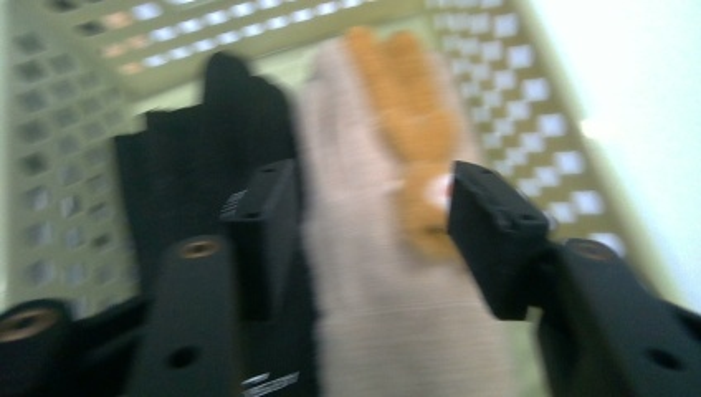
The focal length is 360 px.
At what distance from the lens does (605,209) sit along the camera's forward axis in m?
0.12

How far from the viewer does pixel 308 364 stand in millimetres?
155

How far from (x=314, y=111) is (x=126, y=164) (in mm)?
101

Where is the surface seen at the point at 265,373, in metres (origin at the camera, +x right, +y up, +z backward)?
(-0.036, -0.073, -0.150)

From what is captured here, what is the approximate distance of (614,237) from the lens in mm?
117

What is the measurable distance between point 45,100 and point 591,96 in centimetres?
27.7

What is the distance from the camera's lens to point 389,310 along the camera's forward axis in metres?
0.16

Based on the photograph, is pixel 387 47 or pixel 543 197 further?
pixel 387 47

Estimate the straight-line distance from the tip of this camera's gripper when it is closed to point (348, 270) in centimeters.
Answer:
6.5

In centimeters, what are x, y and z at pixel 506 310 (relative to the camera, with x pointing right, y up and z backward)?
(3.6, -2.6, -8.3)

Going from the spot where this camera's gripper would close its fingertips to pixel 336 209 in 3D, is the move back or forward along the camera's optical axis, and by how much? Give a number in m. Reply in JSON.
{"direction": "forward", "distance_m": 0.064}

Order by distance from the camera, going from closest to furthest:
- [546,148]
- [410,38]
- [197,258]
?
[197,258]
[546,148]
[410,38]

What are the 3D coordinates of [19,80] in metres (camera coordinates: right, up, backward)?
(-0.140, 0.050, -0.150)

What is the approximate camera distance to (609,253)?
73mm

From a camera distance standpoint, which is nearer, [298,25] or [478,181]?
[478,181]

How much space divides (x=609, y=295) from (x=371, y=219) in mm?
115

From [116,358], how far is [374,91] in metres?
0.16

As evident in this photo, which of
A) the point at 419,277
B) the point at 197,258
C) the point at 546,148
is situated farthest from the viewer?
the point at 419,277

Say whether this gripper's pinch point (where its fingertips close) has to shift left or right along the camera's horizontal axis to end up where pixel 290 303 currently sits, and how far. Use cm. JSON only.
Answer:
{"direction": "left", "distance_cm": 3.7}

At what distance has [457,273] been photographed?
0.536ft

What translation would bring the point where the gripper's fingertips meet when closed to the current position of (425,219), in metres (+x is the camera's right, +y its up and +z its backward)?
(0.024, -0.007, -0.052)

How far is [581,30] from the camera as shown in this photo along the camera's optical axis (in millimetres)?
212

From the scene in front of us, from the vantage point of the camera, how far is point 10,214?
13.1cm

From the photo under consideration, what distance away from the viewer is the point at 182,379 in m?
0.05

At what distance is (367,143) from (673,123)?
0.17 meters

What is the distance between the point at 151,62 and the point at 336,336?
7.25 inches

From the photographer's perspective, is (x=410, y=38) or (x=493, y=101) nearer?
(x=493, y=101)
